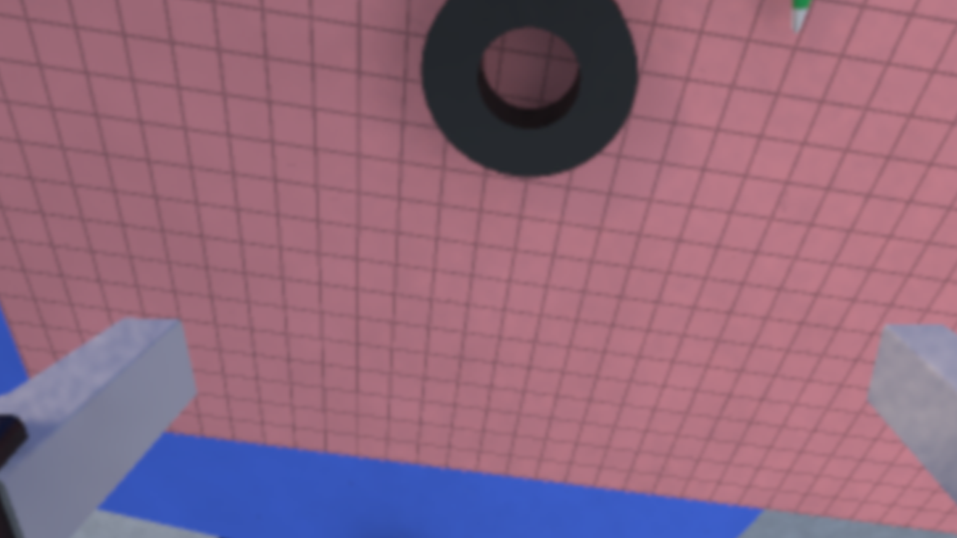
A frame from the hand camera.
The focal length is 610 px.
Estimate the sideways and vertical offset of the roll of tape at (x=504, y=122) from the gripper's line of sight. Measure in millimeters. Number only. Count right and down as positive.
[-9, -15]
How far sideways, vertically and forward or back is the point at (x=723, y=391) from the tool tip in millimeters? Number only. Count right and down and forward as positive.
[+90, +117, +161]
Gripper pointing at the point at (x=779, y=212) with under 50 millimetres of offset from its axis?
No.
